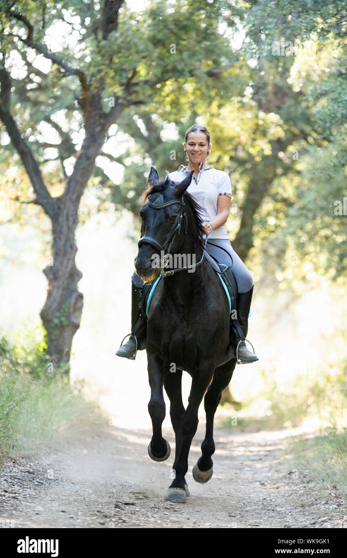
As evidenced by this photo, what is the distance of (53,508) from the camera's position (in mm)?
9567

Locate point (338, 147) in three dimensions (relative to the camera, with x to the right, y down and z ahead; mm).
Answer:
(3291, -2626, 22332)

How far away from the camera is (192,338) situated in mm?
10452

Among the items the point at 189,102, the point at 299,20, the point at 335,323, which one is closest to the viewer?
the point at 299,20

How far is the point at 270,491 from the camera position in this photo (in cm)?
1389

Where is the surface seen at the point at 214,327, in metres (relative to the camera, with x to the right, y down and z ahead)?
(0.40, 0.46, 10.76)

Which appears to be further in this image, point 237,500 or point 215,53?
point 215,53

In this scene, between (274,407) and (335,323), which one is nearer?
(274,407)

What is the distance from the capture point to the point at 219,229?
504 inches

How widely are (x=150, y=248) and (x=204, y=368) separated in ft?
7.14

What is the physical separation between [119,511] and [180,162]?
19830 millimetres

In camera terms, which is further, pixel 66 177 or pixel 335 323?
pixel 335 323

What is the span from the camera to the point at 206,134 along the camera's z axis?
11682mm

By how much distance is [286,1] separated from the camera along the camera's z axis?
1569 cm

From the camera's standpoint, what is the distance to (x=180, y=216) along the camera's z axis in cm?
978

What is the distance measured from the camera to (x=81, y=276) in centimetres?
2083

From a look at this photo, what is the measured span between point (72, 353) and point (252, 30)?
6966 millimetres

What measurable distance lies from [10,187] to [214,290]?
16.3m

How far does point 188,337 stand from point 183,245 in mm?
872

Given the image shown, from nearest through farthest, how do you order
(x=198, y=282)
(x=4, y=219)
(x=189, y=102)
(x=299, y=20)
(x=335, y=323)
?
1. (x=198, y=282)
2. (x=299, y=20)
3. (x=189, y=102)
4. (x=4, y=219)
5. (x=335, y=323)

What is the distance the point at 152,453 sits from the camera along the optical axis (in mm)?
11114

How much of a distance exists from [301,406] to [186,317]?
1645cm

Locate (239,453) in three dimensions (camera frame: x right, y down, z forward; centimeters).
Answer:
(125, 332, 2123)
